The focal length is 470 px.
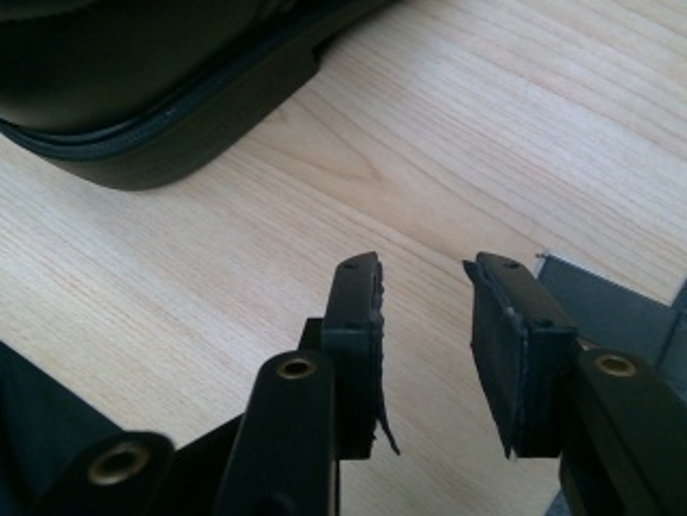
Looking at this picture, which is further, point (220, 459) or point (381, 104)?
point (381, 104)

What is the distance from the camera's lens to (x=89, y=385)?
0.554ft

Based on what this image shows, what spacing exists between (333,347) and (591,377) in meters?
0.039

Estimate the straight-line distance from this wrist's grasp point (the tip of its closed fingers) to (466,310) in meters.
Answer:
0.044

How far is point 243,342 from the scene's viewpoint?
0.161 metres

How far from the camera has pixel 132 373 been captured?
167 millimetres

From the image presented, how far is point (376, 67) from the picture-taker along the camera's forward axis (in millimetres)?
162

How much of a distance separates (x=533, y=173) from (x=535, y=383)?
97mm

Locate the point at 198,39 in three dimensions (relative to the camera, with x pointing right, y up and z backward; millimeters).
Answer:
(-36, 55, -121)

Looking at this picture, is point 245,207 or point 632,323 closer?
point 632,323

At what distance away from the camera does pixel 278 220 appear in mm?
163

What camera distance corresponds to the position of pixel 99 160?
14.1cm

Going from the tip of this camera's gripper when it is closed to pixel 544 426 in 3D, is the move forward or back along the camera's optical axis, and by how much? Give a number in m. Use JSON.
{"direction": "back", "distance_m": 0.038}

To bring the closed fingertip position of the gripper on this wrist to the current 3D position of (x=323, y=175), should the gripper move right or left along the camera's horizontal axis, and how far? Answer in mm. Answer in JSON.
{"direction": "left", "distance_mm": 26}

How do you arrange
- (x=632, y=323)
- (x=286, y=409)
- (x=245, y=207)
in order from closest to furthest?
(x=286, y=409), (x=632, y=323), (x=245, y=207)

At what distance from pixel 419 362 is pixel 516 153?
0.249ft

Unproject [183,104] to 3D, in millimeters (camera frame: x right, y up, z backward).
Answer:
(-45, 44, -137)

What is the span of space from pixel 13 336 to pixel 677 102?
0.241 m

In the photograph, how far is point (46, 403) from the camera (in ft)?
0.584

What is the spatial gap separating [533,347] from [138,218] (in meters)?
0.146

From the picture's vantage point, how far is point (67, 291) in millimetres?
174

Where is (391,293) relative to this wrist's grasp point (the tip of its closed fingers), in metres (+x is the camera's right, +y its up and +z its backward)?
(-0.003, -0.005, -0.043)

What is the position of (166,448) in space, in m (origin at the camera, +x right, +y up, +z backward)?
(-0.022, -0.024, -0.060)

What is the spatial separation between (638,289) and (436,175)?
74 millimetres

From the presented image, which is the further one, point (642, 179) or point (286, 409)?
point (642, 179)

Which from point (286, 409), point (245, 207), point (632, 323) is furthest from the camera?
point (245, 207)

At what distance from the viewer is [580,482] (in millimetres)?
65
